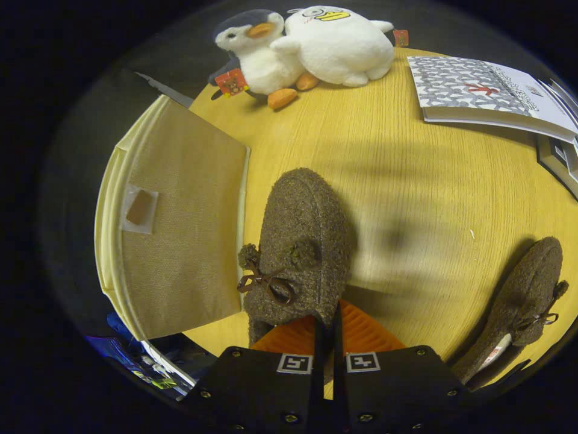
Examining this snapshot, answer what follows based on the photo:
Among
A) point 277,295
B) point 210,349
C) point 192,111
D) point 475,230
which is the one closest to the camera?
point 277,295

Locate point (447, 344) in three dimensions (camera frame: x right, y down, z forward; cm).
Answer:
(17.8, 17.8, 12.7)

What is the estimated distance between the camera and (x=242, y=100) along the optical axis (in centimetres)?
34.5

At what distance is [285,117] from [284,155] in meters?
0.085

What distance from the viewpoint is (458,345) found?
0.119m

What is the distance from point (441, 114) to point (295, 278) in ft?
0.832

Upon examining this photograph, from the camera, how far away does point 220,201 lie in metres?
0.231

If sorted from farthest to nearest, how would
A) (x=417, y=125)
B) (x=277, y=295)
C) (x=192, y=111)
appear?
1. (x=192, y=111)
2. (x=417, y=125)
3. (x=277, y=295)

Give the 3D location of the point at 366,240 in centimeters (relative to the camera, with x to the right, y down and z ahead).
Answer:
(8.3, 2.9, 19.8)

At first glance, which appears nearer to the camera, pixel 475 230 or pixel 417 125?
pixel 475 230

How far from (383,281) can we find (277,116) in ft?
1.033

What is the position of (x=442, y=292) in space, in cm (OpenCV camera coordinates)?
(15.9, 9.3, 14.9)

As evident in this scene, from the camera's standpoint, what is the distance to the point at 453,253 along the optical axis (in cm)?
15.1

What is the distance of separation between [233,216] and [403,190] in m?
0.211

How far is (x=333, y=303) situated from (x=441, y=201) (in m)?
0.168

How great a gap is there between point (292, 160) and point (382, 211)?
0.140 meters

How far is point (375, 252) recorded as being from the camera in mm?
192

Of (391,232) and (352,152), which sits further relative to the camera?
(352,152)

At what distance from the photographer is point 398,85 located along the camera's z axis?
0.201 metres

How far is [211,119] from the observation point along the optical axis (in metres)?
0.383

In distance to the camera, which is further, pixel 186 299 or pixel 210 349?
pixel 210 349

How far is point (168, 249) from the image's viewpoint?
158 millimetres

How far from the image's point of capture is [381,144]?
0.204 meters
